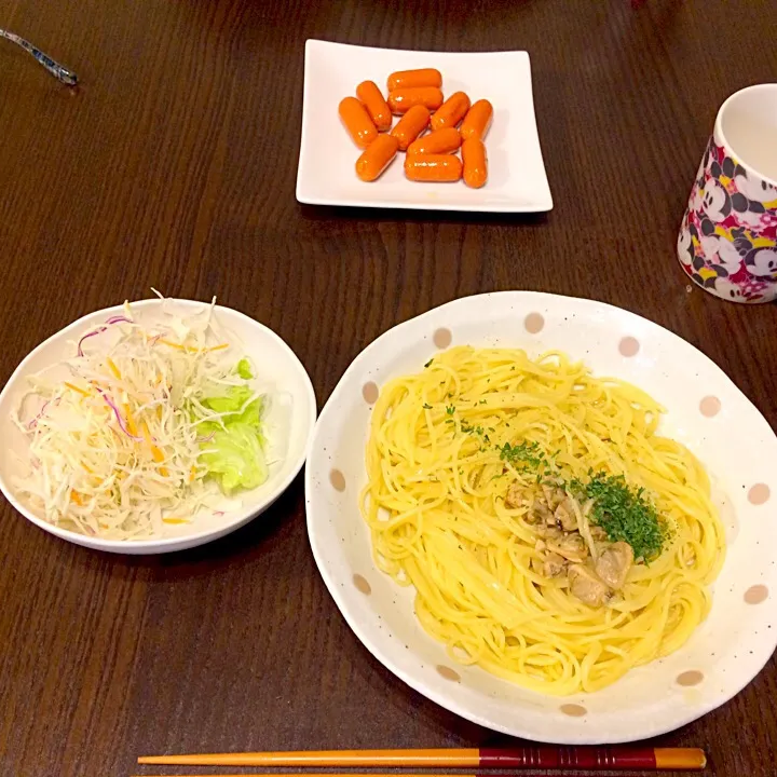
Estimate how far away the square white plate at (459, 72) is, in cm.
61.8
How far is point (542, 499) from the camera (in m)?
0.466
